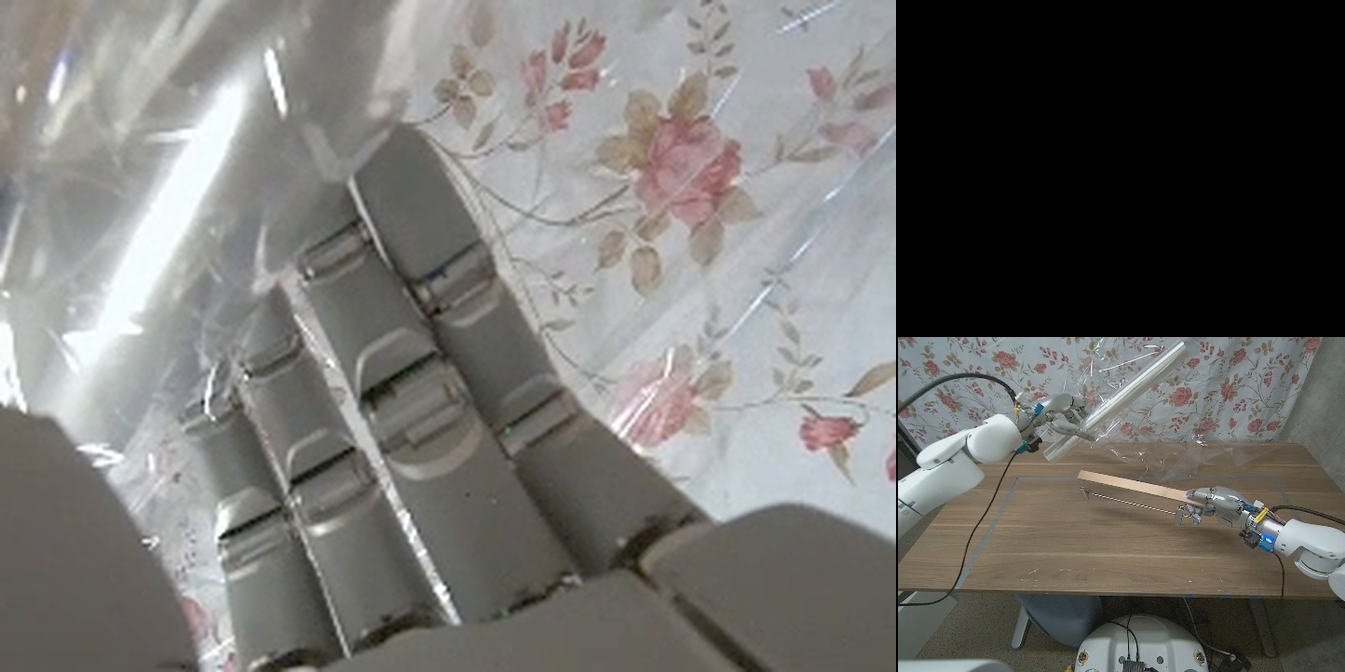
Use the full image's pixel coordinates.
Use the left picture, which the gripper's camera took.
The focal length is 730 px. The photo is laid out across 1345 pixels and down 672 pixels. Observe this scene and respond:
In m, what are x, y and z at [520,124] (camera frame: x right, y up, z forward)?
(0.042, 0.128, 0.538)

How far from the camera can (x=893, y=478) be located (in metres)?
0.455

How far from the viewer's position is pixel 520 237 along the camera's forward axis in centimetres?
53.9

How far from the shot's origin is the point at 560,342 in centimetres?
52.4

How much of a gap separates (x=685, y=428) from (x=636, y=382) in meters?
0.039

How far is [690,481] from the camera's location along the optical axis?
1.608 feet

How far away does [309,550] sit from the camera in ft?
0.375

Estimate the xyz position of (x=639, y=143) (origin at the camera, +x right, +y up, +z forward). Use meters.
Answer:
(0.111, 0.104, 0.505)

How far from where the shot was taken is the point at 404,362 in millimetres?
112

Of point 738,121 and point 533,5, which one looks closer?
point 738,121

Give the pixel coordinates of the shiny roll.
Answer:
(101, 196)

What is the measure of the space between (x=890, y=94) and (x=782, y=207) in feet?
0.217

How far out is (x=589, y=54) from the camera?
0.519 meters

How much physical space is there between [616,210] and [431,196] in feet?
1.333

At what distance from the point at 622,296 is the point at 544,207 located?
0.077 metres

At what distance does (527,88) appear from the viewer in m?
0.536
